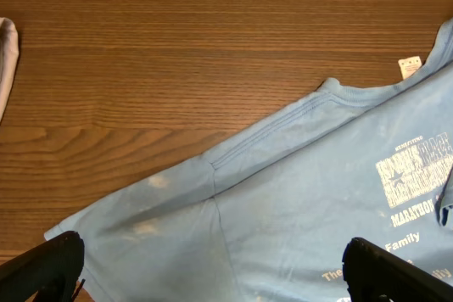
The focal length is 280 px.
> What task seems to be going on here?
Handling or folding a shirt
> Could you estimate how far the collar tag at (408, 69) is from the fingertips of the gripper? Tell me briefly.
About 33.2 cm straight-line.
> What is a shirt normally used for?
It is worn to cover the upper body.
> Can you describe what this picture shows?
A light blue shirt with pale printed lettering lies on a brown wooden surface, with two dark gripper fingers reaching in at the bottom.
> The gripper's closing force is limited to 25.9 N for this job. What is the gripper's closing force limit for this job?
The closing force limit is 25.9 N.
